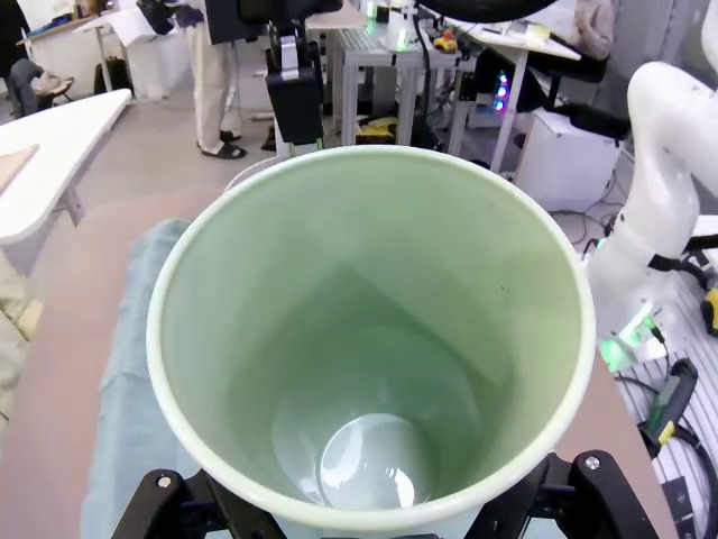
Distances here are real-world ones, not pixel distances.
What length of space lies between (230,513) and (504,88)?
2973 mm

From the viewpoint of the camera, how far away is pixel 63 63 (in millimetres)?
2629

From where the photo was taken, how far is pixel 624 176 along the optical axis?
2503 mm

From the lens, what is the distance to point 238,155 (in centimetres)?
229.1

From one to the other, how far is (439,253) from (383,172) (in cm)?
3.1

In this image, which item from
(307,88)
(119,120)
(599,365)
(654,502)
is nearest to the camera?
(307,88)

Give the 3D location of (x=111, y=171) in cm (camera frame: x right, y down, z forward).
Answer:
(-158.8, -67.7, 223.4)

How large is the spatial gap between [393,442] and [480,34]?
1974 mm

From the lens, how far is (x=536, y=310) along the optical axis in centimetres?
9.9

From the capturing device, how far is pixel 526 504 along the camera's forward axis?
0.253 feet

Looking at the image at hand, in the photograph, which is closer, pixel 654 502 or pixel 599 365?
pixel 654 502

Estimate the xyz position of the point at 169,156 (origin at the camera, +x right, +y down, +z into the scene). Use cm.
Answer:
(-119.8, -76.1, 233.2)

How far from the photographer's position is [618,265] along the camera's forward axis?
0.499 meters

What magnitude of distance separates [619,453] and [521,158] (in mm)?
2062

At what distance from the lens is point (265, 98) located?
2.948m

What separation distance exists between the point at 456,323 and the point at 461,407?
0.038 meters

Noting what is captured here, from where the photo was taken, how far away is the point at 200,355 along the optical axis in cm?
9.8

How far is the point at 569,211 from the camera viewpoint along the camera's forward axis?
6.939 feet

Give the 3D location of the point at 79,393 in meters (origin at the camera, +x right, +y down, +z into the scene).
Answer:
(-0.257, 0.108, 0.302)

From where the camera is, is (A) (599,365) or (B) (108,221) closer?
(A) (599,365)

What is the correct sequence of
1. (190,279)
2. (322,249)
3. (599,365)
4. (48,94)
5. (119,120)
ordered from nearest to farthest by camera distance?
(190,279) < (322,249) < (599,365) < (48,94) < (119,120)

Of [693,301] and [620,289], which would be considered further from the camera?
[693,301]

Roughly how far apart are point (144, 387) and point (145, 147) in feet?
8.741
